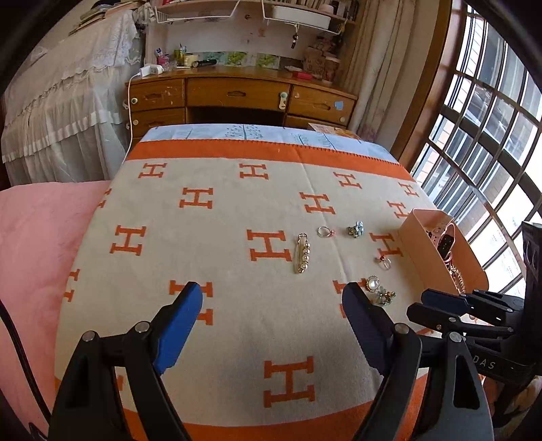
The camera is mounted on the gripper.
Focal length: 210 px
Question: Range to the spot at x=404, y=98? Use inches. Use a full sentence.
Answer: The depth of the spot at x=404, y=98 is 26.4 in.

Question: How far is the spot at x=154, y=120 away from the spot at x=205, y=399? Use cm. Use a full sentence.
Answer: The straight-line distance between the spot at x=154, y=120 and the spot at x=205, y=399 is 113.6 cm.

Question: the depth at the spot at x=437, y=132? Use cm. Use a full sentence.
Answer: The z-distance from the camera to the spot at x=437, y=132 is 64.3 cm.

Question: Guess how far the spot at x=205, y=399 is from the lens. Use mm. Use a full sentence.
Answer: The spot at x=205, y=399 appears at a camera distance of 124 mm.

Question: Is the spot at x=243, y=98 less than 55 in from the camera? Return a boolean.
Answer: True

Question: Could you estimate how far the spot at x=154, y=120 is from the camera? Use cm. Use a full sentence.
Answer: The spot at x=154, y=120 appears at a camera distance of 84.0 cm.

